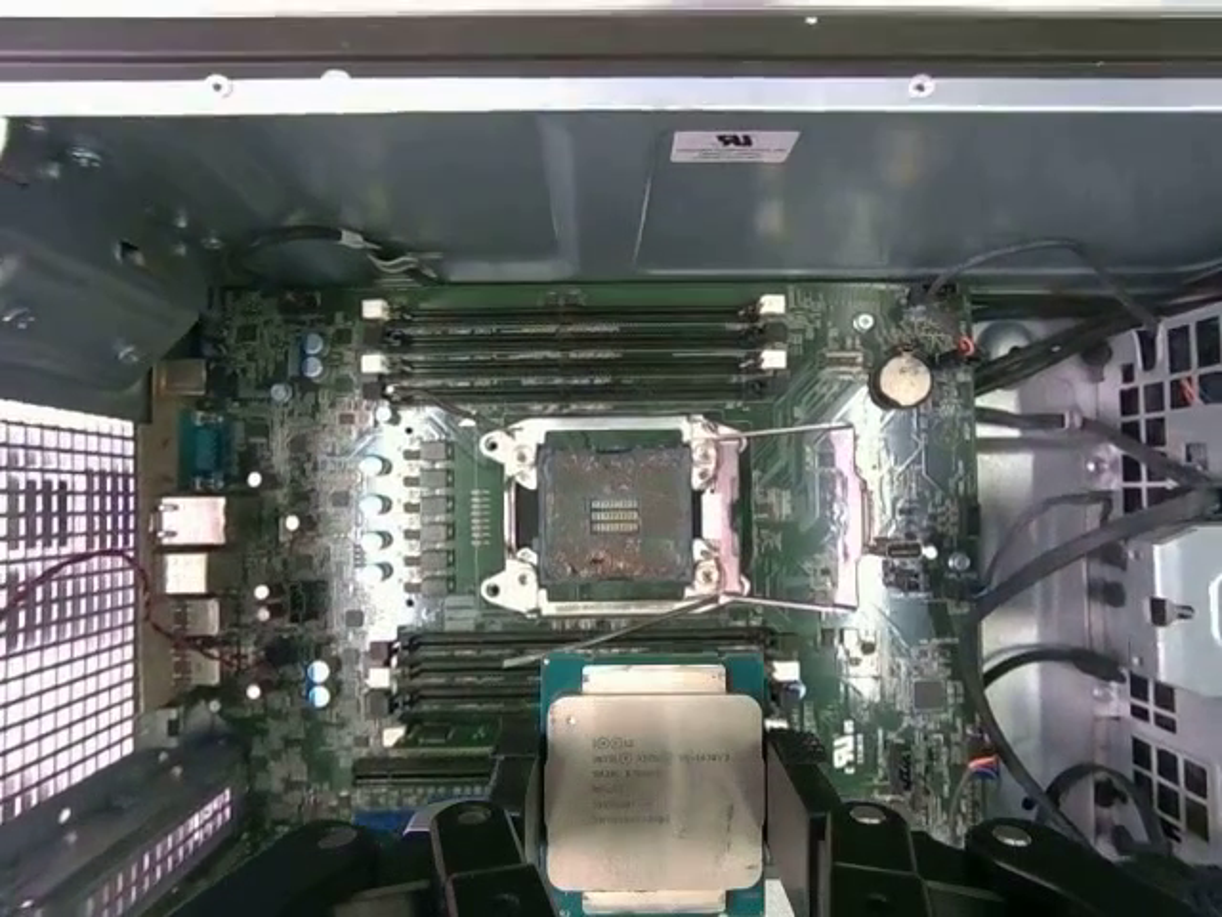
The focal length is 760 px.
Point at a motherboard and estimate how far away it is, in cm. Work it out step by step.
Location: (443, 486)
Opposite edges: (163, 560), (974, 560)
Apparent span = 974 - 163 = 811 px
True span: about 30.1 cm
Distance from the camera = focal length * true span / apparent span = 760 * 30.1 / 811 = 28.2 cm
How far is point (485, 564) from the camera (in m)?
0.293
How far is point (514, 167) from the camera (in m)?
0.197
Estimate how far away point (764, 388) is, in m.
0.285
